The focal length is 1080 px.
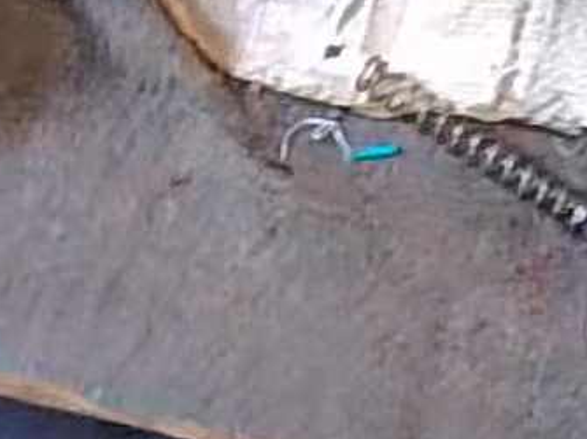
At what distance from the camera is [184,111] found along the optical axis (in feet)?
1.06

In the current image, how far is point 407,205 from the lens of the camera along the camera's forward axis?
12.01 inches

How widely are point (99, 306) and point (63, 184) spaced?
3.7 centimetres

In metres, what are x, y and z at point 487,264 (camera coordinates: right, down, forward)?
(0.054, 0.013, 0.297)

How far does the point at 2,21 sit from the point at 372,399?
0.487ft

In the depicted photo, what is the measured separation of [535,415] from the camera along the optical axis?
28.5cm

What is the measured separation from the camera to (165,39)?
0.32m

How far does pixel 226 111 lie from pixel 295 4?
0.130 ft

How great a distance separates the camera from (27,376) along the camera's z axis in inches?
12.33

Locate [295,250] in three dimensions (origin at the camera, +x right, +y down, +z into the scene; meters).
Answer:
(0.001, 0.009, 0.307)

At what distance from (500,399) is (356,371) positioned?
39 millimetres

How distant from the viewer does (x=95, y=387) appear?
309mm

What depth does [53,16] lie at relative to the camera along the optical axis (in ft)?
1.08

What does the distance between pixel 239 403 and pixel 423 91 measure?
0.10 metres

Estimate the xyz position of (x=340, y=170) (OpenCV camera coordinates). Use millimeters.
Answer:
(14, -14, 313)

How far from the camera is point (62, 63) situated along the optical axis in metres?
0.33

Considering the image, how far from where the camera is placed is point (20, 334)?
316 millimetres

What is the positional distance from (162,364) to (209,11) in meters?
0.10
